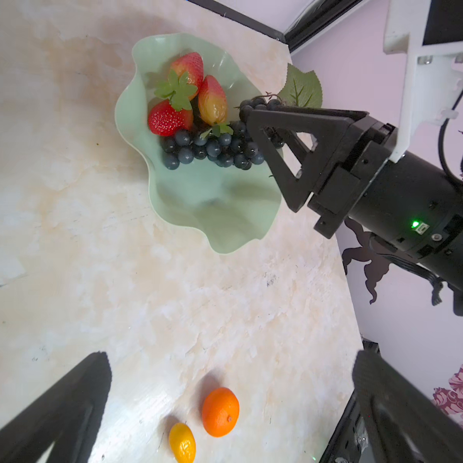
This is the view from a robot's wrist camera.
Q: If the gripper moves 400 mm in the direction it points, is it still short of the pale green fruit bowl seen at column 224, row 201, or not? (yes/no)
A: No
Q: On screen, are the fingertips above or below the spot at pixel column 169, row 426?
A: Above
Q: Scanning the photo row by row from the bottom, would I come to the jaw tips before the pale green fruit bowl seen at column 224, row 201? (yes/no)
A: Yes
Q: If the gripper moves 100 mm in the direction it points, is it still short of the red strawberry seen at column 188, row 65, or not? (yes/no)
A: Yes
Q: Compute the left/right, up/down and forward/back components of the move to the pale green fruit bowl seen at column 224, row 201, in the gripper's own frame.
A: Left: 0.003 m; down: 0.048 m; forward: 0.261 m
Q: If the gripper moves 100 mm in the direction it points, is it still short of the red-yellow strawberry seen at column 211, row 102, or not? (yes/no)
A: Yes
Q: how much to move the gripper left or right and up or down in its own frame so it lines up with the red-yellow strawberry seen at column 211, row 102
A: Left: 0.016 m; up: 0.069 m
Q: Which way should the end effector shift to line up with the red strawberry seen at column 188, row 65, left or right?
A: Left
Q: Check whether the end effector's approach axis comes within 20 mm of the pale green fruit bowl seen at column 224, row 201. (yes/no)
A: No
